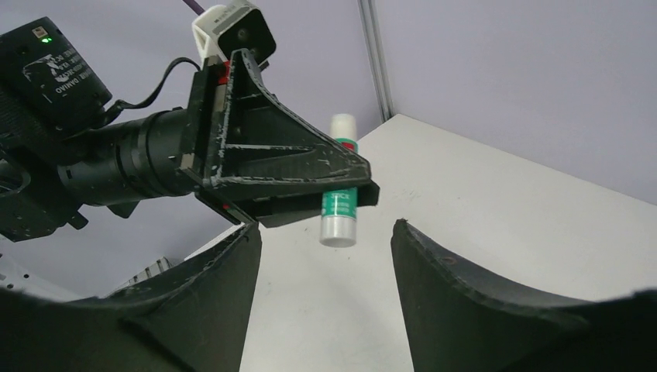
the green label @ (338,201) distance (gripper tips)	29 mm
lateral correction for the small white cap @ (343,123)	10 mm right
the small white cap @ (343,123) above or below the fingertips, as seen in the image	above
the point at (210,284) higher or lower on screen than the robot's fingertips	lower
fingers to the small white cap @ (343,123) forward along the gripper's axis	76 mm
